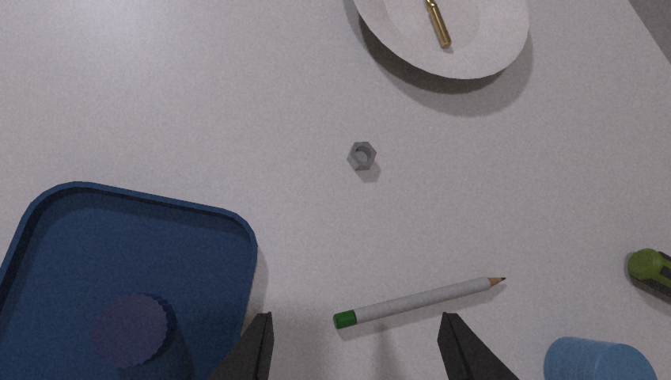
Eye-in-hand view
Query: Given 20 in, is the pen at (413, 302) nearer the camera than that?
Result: Yes
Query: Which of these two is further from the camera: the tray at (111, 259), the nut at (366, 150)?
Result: The nut
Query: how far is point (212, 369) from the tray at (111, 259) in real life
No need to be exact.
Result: Roughly 3 in
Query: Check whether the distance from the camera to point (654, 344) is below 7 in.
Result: No
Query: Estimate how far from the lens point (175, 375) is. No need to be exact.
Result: Roughly 7 in
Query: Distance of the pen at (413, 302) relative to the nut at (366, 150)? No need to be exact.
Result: Roughly 4 in
